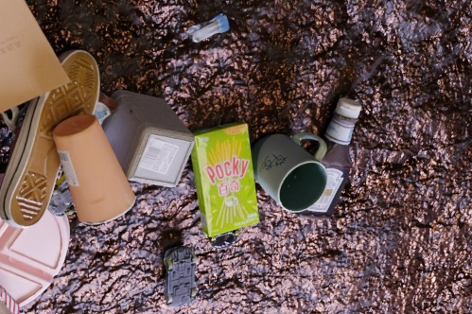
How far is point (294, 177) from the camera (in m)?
1.24
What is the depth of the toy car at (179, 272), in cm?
134.1
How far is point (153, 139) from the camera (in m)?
1.11
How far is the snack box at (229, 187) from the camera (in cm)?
127.1
